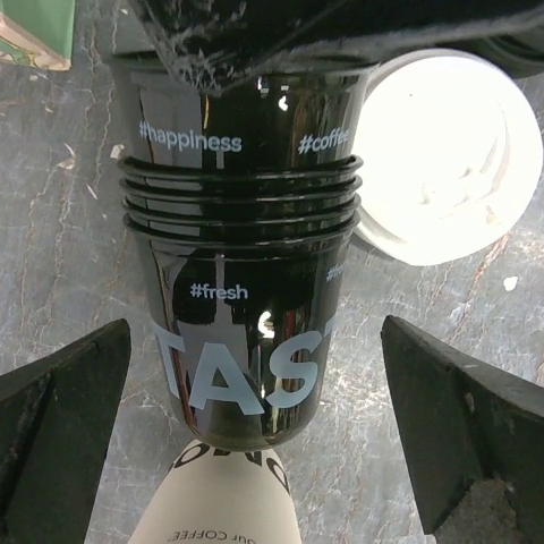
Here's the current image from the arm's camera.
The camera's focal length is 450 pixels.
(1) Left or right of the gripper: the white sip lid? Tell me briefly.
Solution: Confirmed: right.
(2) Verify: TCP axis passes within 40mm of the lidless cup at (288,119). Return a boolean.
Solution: False
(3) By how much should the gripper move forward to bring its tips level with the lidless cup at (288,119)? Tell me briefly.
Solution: Around 23mm forward.
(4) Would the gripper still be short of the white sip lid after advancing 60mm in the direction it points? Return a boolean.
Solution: True
